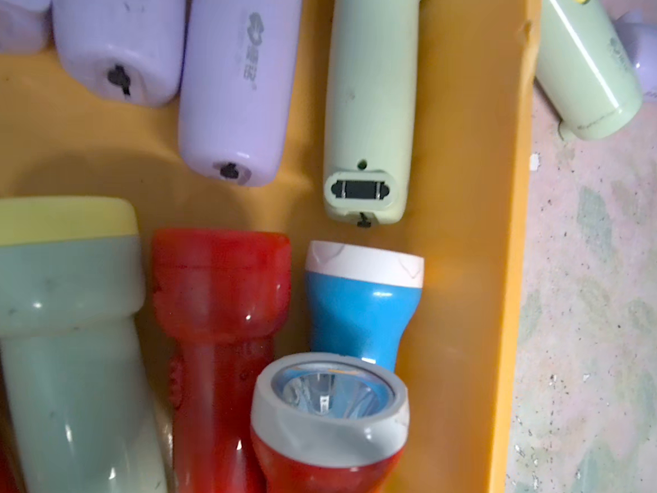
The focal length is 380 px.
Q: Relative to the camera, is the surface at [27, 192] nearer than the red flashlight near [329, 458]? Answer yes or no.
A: No.
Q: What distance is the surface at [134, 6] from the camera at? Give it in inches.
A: That's 4.6in.
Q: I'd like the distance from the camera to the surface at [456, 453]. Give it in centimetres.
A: The camera is 12.5cm from the surface at [456, 453].
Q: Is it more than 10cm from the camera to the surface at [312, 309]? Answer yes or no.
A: Yes.
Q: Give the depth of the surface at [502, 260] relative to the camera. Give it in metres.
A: Its depth is about 0.122m.
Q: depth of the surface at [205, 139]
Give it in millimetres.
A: That's 123mm.
